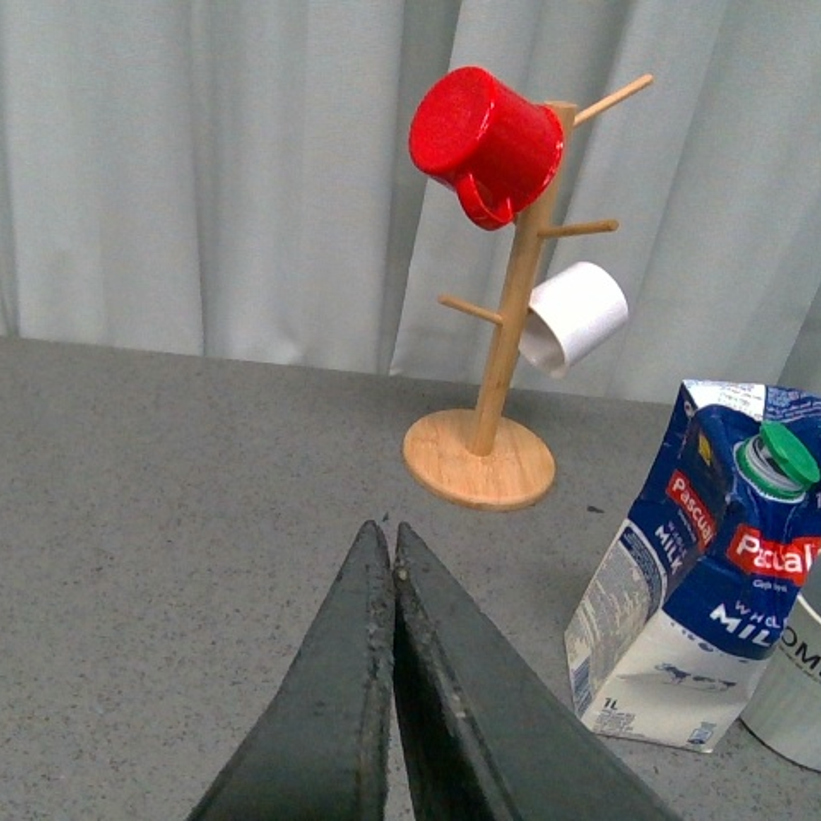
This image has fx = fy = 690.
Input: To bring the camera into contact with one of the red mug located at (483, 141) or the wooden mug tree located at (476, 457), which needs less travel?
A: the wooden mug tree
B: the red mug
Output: B
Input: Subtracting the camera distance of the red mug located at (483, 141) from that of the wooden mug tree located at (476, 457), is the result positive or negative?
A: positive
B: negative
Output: A
